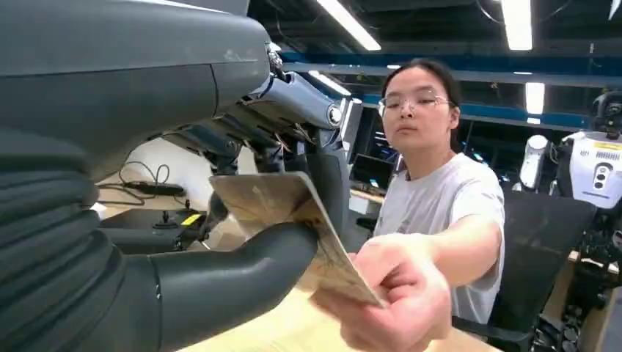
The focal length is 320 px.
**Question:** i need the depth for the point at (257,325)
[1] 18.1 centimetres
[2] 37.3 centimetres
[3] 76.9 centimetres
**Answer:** [2]

